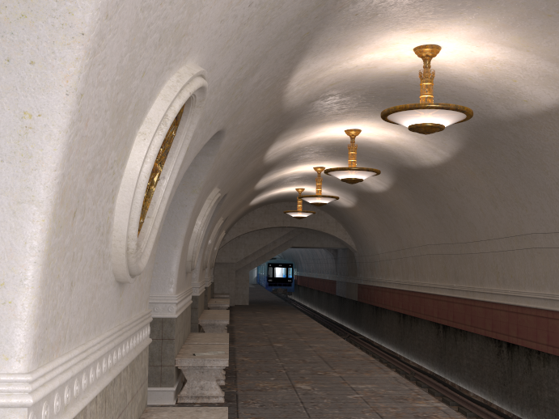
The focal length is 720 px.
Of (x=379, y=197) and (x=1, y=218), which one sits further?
(x=379, y=197)

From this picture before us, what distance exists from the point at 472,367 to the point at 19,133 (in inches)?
549

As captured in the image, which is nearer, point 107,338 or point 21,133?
point 21,133

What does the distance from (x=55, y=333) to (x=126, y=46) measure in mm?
1027

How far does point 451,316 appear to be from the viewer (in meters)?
15.9

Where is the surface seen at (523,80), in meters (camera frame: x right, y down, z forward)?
(2.82, -1.49, 8.21)

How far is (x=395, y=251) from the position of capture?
2099cm

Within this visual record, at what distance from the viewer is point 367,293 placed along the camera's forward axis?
25814 mm

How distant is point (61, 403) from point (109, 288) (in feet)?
3.27

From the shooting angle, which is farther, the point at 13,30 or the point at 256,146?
the point at 256,146

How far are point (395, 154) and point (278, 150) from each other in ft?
8.64

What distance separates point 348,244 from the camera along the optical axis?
27216 millimetres

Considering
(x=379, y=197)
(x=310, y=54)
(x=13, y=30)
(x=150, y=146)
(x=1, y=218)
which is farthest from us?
(x=379, y=197)

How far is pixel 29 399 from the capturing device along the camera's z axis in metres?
2.17

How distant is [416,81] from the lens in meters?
9.29

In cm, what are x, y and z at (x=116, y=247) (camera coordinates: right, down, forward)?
(-78, 18, 347)

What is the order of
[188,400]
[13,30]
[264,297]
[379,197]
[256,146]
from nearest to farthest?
[13,30] < [188,400] < [256,146] < [379,197] < [264,297]

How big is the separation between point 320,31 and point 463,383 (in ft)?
36.5

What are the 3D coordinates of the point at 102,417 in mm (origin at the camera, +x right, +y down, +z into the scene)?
(-861, 1014, 3502)

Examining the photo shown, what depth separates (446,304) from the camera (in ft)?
53.7

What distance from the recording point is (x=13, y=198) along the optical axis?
7.24 ft

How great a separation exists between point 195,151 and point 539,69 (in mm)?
4162

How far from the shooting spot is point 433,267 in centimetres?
1735
